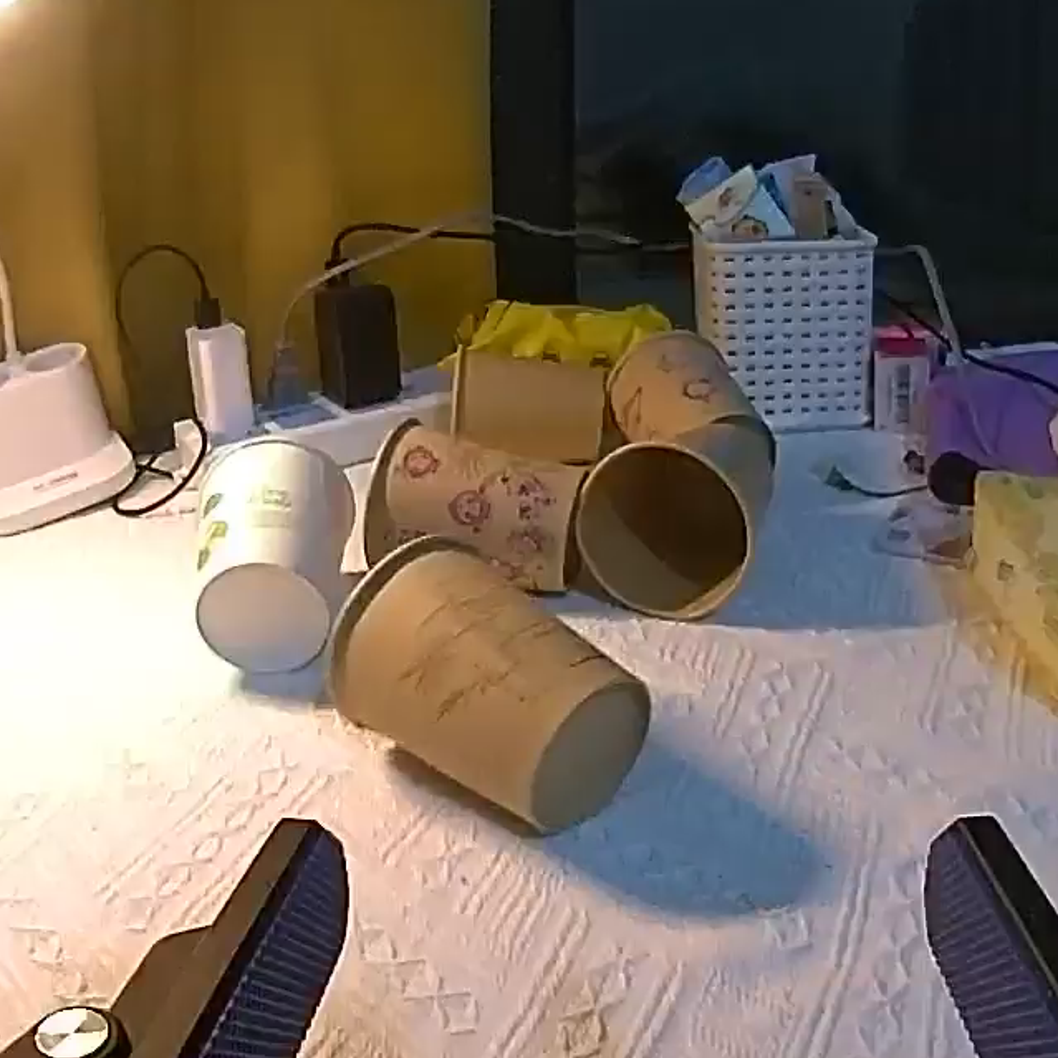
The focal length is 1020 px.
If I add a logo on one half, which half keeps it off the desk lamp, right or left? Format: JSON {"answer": "right"}
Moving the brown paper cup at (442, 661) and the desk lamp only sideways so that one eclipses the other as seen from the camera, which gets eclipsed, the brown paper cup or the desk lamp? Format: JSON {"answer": "the desk lamp"}
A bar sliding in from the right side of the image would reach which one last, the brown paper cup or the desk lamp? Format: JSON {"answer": "the desk lamp"}
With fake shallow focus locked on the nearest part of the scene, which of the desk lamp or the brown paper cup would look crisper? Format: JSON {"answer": "the brown paper cup"}
